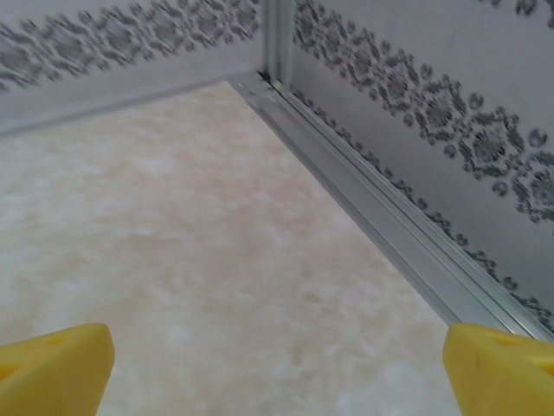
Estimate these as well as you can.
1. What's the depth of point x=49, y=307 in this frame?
26.1 cm
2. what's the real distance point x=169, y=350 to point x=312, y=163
25.2 cm
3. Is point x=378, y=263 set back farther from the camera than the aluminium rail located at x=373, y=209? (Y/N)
N
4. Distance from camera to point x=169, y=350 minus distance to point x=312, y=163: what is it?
-15.7 cm
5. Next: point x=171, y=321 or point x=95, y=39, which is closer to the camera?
point x=171, y=321
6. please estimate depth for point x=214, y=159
38.4 cm
